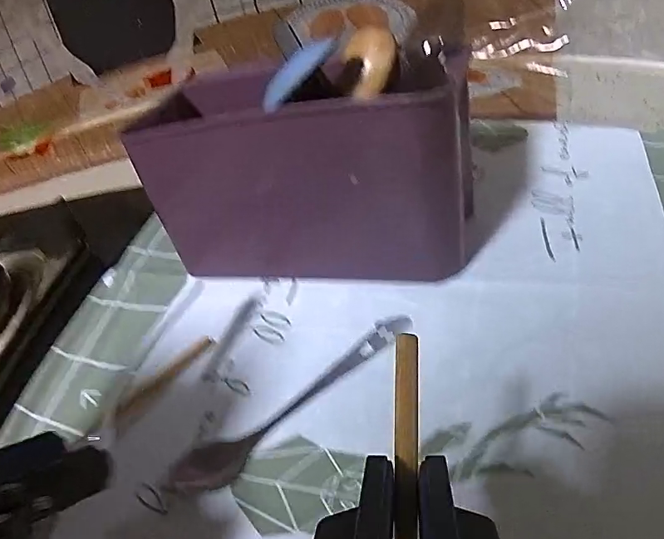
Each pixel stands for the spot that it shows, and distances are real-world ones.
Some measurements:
Give an estimate of the distance between the spot at pixel 366,360 and the spot at pixel 196,227.
roughly 13.1 cm
In three-dimensional space, how far apart are the spot at pixel 611,503 and the spot at pixel 239,398?
roughly 17.8 cm
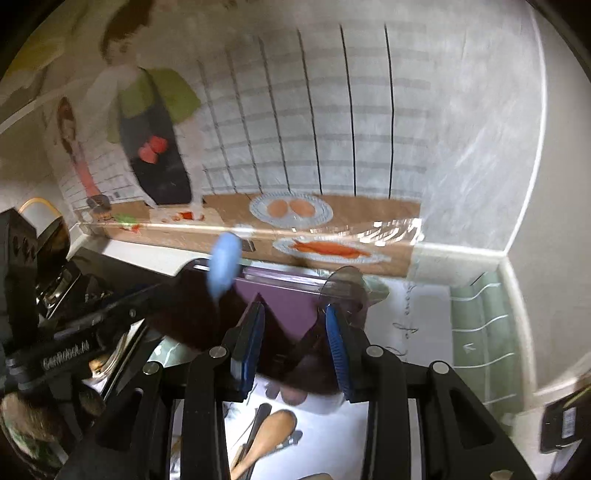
Give an estimate of the distance between the spot at pixel 326,408 and the spot at pixel 345,407.
roughly 1.9 cm
In three-dimensional space, how far apart are the spot at pixel 177,387 and the spot at pixel 405,283?
roughly 29.7 cm
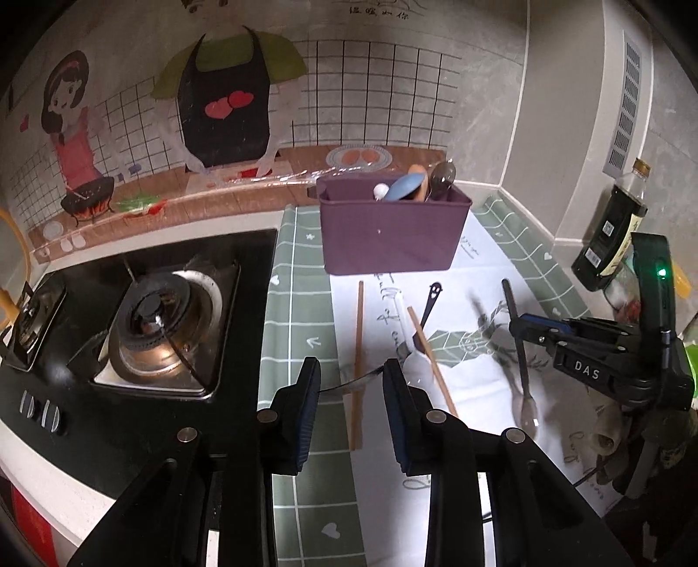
Give an estimate of the distance between the spot at pixel 237,349 and the spot at pixel 330,357.
roughly 10.0 cm
In three-dimensional space, how far apart are the spot at pixel 406,493 and the spot at pixel 354,248?
roughly 27.0 cm
